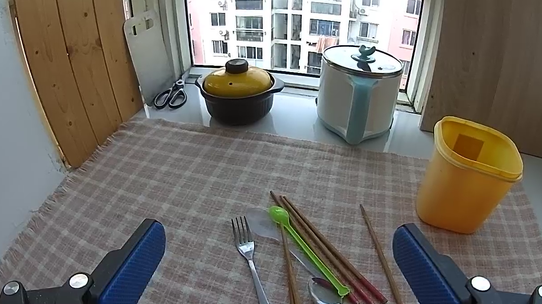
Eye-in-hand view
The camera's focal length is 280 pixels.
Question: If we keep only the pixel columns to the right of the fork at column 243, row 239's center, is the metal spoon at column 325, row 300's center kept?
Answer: Yes.

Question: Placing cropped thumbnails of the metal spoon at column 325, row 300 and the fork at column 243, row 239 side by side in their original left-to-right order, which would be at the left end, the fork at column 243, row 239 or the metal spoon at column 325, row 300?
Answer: The fork.

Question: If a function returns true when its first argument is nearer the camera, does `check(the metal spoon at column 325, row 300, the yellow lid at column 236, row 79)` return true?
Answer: Yes.

